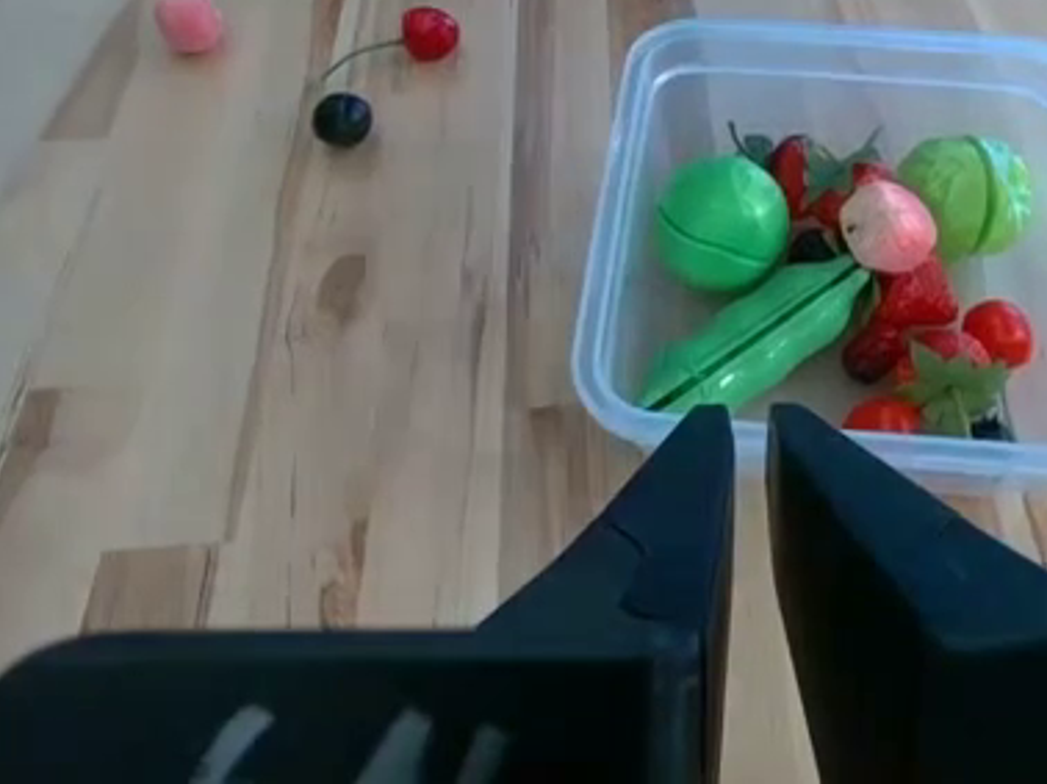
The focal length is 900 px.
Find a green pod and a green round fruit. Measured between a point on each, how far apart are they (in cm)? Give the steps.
Green pod: at (757, 331), depth ~ 33.8 cm
Green round fruit: at (721, 225), depth ~ 36.0 cm
Difference in the image plane ~ 4.3 cm
Depth difference = 36.0 - 33.8 = 2.2 cm
Straight-line distance = sqrt(difference in the image plane**2 + depth difference**2) = sqrt(4.3**2 + 2.2**2) = 4.8 cm
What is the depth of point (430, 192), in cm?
42.0
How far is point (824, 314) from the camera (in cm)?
34.1
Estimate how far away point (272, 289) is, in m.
0.39
